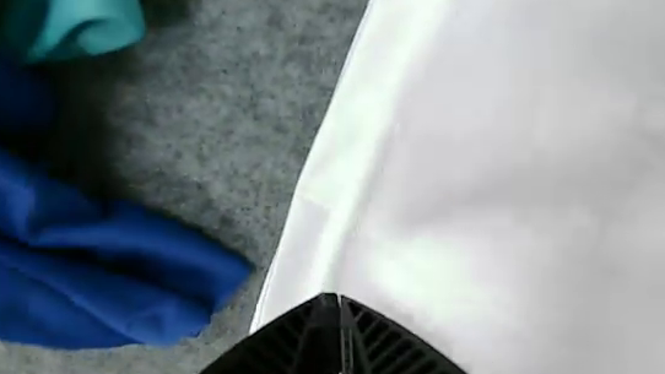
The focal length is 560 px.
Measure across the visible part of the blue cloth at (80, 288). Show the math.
True size ≈ 4.0 cm
Edges: (56, 346), (118, 201)
Size in pixels = sqrt((118 - 56)^2 + (346 - 201)^2) = 158 px
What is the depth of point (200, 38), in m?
0.14
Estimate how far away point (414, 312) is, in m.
0.17
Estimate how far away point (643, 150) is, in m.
0.15
